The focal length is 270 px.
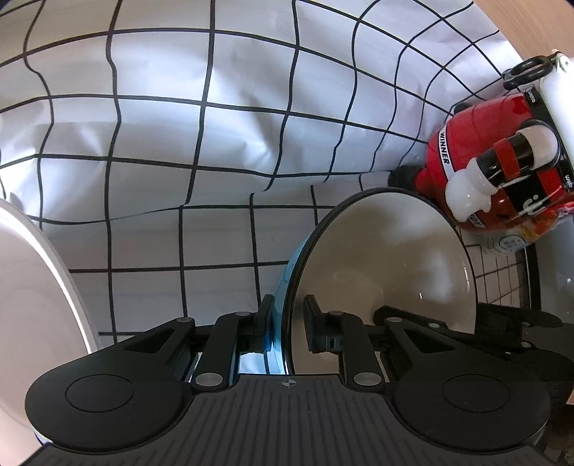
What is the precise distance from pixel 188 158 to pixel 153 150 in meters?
0.021

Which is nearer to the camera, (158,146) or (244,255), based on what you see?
(158,146)

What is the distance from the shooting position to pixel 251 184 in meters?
0.169

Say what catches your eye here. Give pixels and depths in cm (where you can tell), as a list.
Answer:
- large white plate (29,287)
- bowl (387,265): 17.0 cm

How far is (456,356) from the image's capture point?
2.39 inches

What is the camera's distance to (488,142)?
0.140 m

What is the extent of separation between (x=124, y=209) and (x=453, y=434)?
0.572 feet

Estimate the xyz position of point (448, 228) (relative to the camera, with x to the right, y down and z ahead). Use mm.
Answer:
(103, -5, 150)

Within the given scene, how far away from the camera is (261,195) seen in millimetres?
185

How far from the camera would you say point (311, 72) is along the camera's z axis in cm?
14.3

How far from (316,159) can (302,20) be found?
0.323 ft

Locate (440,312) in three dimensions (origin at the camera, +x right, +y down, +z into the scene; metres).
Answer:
(0.104, 0.052, 0.158)

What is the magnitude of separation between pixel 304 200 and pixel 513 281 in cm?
39.5

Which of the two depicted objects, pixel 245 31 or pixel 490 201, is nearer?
pixel 245 31

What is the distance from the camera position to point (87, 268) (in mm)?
135

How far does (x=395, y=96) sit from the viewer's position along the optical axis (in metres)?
0.187

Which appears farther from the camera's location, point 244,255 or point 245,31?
point 244,255

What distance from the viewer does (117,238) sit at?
0.145 meters
